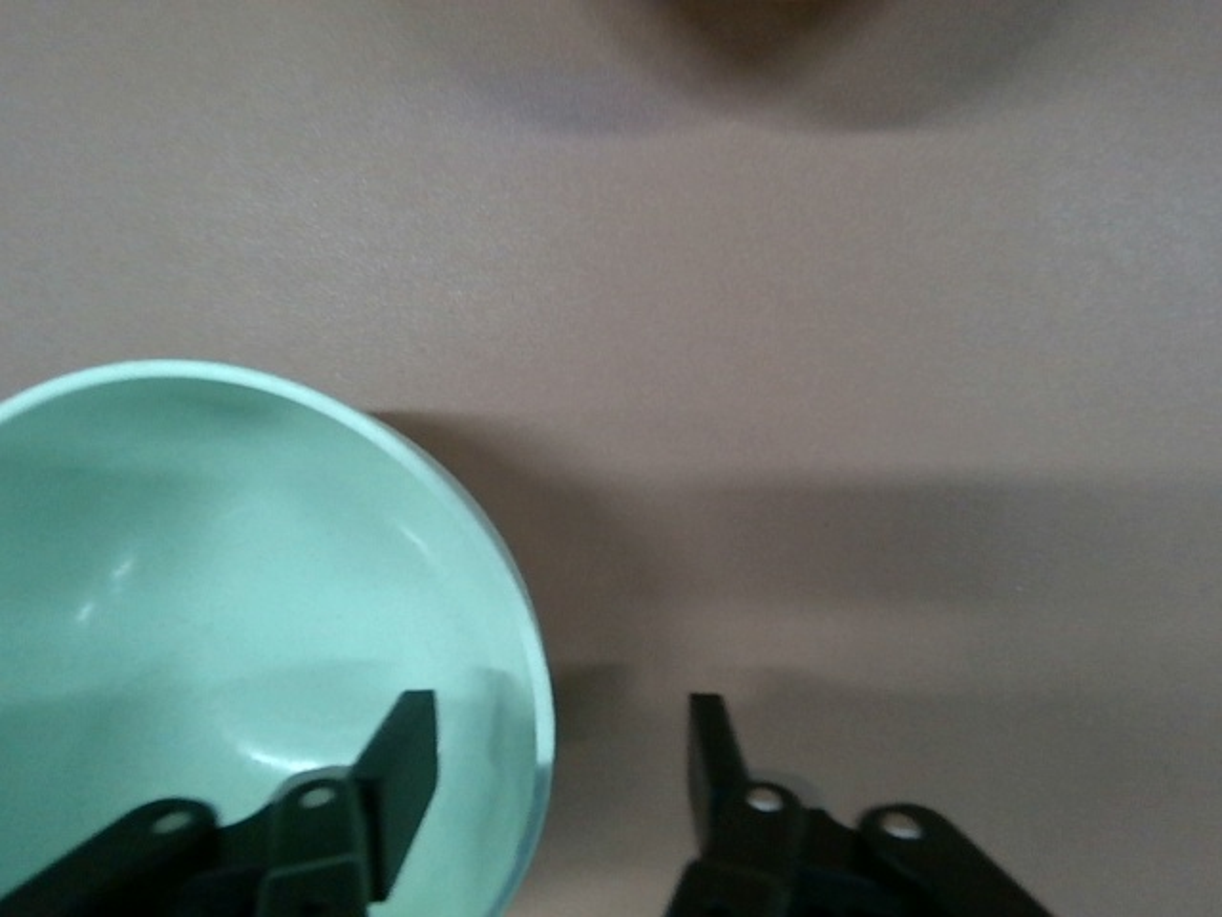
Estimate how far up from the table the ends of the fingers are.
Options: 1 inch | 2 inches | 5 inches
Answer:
1 inch
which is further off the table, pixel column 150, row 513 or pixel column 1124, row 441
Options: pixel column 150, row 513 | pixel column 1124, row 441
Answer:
pixel column 150, row 513
